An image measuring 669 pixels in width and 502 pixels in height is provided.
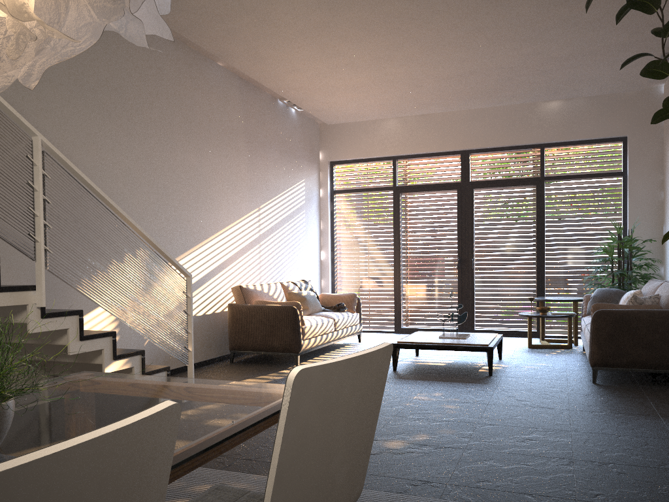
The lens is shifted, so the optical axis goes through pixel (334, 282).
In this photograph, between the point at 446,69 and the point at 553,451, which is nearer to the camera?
the point at 553,451

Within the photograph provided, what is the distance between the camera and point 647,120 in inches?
317

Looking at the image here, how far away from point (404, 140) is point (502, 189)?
172 centimetres

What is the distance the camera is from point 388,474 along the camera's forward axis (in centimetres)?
307

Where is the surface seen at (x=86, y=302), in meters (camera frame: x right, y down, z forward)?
(-2.13, 0.17, 4.96)

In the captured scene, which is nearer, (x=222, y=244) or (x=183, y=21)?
(x=183, y=21)

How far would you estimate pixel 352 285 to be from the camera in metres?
9.88

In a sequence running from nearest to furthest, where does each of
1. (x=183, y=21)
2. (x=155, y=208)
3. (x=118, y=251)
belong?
1. (x=118, y=251)
2. (x=183, y=21)
3. (x=155, y=208)

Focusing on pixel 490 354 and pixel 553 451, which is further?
pixel 490 354

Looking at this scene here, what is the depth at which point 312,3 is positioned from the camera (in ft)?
16.7

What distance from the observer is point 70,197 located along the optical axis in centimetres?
359

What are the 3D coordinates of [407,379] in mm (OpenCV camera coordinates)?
(711, 943, 5648)

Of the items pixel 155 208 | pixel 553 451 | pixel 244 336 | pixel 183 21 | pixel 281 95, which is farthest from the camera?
pixel 281 95

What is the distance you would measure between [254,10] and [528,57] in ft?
10.4

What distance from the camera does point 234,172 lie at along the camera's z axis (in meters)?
7.24

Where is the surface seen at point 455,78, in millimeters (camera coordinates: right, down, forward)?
(1489, -2529, 7148)

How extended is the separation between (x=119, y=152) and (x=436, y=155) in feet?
17.6

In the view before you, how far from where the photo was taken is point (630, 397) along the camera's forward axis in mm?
4754

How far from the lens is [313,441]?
1.16m

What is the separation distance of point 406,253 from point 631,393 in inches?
197

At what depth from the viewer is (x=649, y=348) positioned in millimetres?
5127

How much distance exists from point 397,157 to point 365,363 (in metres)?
8.53

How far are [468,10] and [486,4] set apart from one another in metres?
0.17
